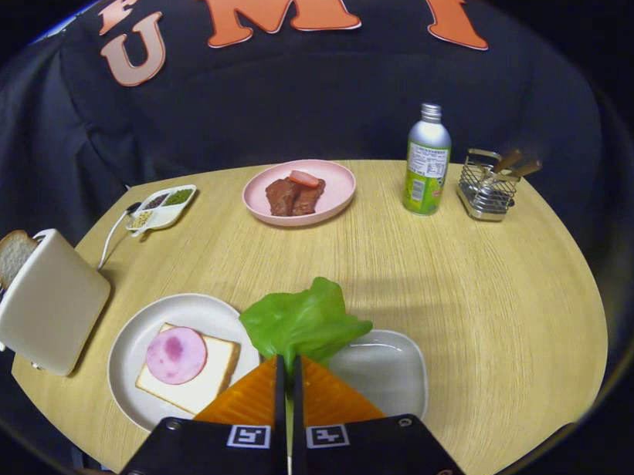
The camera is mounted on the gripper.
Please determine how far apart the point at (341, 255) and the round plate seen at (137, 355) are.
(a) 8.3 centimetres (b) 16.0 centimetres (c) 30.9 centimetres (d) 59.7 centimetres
(c)
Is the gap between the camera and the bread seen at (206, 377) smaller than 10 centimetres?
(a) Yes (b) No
(b)
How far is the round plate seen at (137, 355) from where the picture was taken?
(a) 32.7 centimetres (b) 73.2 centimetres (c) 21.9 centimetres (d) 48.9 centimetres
(c)
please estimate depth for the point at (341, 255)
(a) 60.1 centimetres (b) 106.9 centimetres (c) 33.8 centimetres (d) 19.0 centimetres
(c)
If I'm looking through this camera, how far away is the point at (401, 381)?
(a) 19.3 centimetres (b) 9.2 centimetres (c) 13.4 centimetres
(a)
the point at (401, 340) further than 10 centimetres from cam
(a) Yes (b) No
(a)
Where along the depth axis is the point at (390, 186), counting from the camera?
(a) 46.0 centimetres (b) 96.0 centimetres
(a)
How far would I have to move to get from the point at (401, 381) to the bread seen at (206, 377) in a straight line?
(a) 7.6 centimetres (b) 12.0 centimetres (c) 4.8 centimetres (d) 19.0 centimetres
(d)
